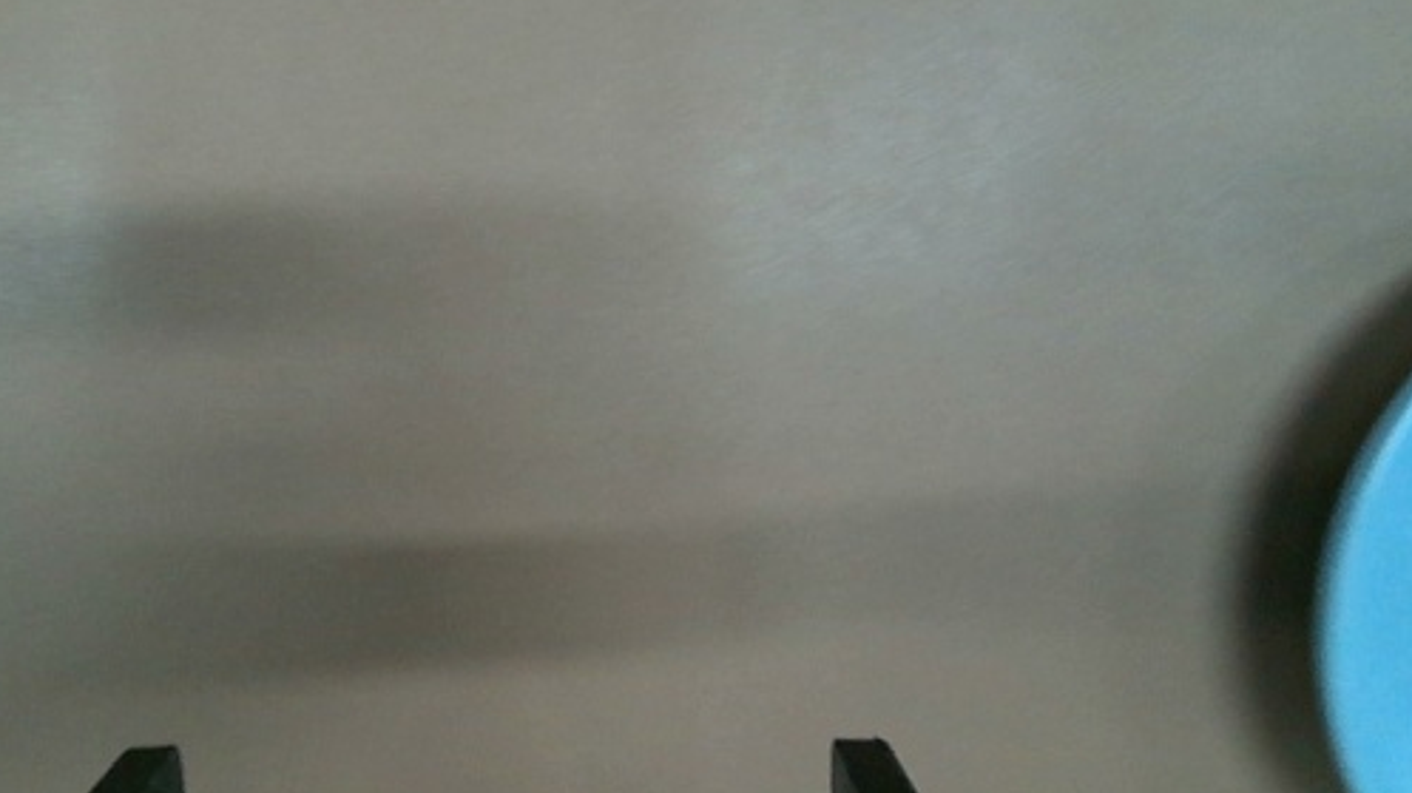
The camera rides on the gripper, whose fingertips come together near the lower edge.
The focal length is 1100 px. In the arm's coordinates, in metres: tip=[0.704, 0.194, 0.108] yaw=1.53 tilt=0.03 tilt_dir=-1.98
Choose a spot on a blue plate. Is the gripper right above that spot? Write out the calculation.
Blue plate: at (1402, 623)
Spot straight below the gripper: (546, 551)
Error right in the picture ~ 0.209 m
Error up in the picture ~ -0.019 m
Picture right, in the arm's axes = (cos(yaw), sin(yaw)) = (cos(1.53), sin(1.53)) = (0.041, 0.999)
Picture up, in the arm's axes = (-sin(yaw), cos(yaw)) = (-0.999, 0.041)
Move = error right * picture right + error up * picture up = 0.209 * (0.041, 0.999) + (-0.019) * (-0.999, 0.041) = (0.028, 0.208) m
Goal = tip + move = (0.704, 0.194) + (0.028, 0.208) = (0.732, 0.402) m
Length of the move = sqrt(0.028**2 + 0.208**2) = 0.210 m
Lined up (within 0.02 m)? 0.210 >= 0.02, so no
